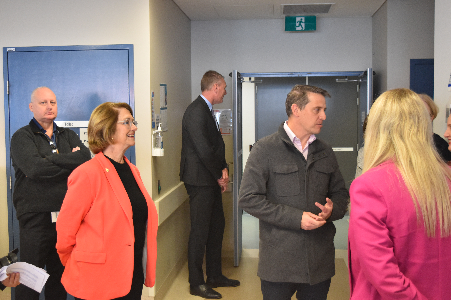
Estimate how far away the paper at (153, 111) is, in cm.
425.1
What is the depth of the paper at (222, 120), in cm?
618.2
